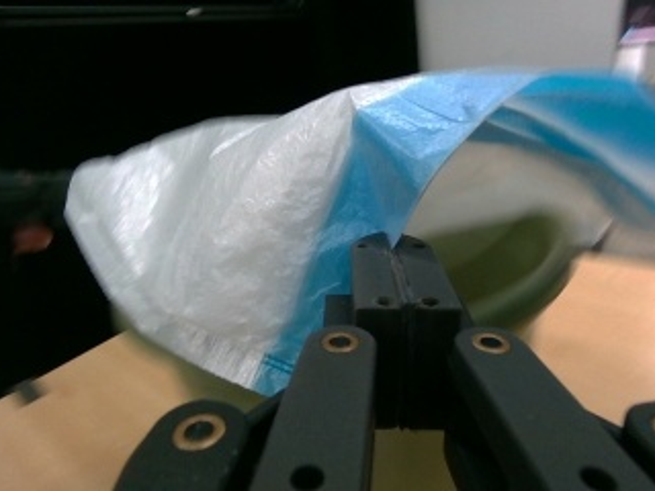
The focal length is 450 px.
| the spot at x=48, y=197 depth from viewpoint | 215 millimetres |
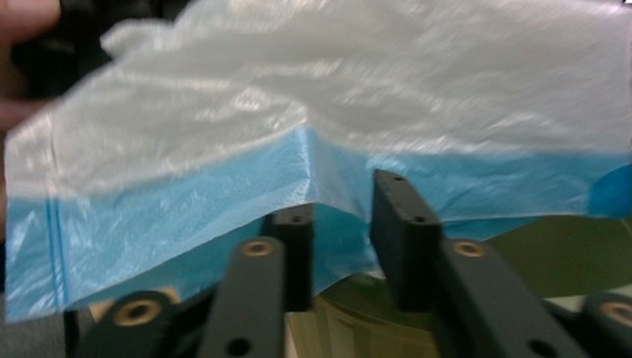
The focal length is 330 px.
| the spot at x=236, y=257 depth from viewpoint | 67 millimetres |
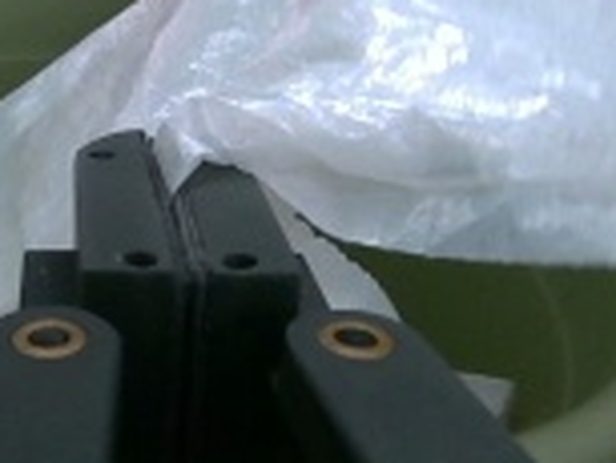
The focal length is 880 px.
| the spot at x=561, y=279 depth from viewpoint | 227 millimetres |
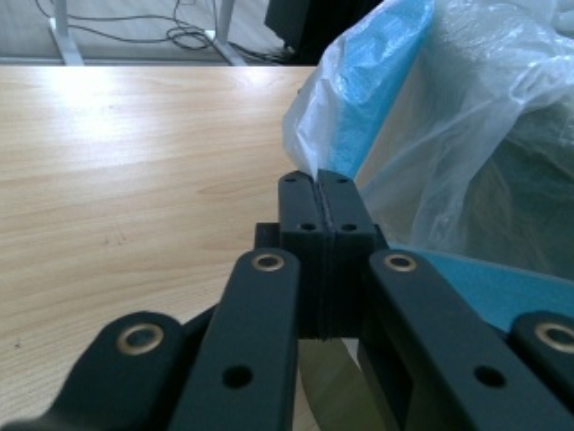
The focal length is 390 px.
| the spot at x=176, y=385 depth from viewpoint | 60 millimetres |
